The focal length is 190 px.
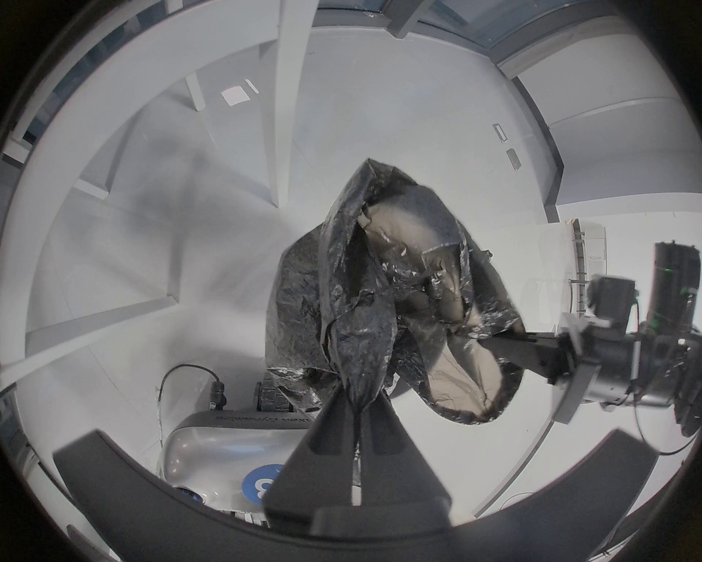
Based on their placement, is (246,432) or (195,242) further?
(195,242)

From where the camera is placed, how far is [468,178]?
59.5cm

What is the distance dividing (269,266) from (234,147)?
0.303 metres

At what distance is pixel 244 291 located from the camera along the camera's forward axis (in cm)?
37.8

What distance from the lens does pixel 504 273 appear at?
0.696 m

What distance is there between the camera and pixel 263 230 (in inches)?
15.15

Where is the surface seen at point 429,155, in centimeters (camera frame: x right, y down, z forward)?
(26.1, -41.8, 52.8)

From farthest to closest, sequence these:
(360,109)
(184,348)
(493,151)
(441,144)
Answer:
(493,151)
(441,144)
(360,109)
(184,348)

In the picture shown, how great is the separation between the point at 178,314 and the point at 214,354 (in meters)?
0.121

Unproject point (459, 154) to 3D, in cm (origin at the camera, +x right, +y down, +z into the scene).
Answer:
(41.7, -48.8, 57.9)

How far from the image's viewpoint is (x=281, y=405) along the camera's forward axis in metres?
0.290

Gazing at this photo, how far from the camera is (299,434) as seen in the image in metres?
0.215

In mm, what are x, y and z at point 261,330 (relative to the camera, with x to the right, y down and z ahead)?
(-198, 110, 394)

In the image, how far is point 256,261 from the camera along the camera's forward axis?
383 millimetres

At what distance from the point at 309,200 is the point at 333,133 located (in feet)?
0.693

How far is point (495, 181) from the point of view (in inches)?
26.23

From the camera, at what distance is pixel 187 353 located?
0.332 metres

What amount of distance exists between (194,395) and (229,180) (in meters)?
0.517

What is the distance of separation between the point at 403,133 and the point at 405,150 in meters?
0.067

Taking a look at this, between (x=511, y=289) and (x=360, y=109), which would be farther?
(x=511, y=289)

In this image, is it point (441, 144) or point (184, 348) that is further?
point (441, 144)

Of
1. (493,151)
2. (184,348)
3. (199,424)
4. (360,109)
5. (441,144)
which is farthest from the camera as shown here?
(493,151)

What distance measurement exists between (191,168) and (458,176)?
0.810 meters
